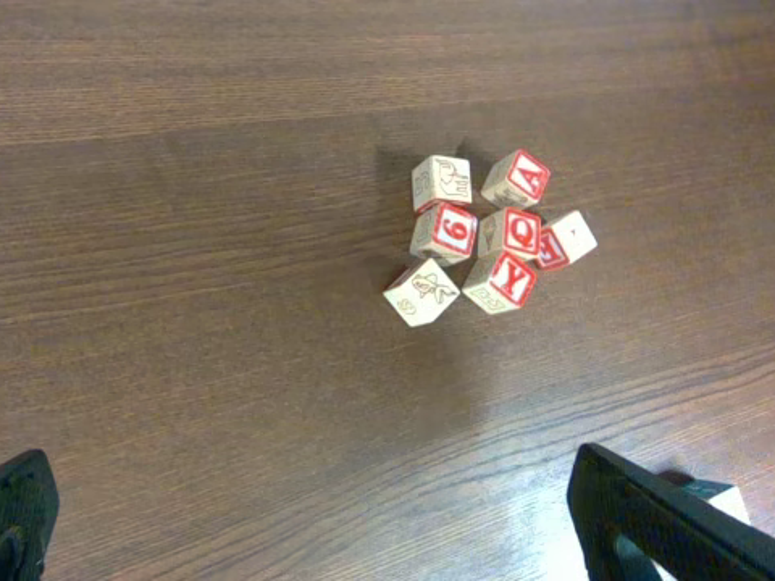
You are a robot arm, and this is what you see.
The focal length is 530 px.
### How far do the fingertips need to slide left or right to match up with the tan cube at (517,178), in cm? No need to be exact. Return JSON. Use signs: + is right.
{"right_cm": 14}

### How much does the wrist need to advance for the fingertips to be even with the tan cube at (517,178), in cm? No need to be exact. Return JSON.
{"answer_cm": 30}

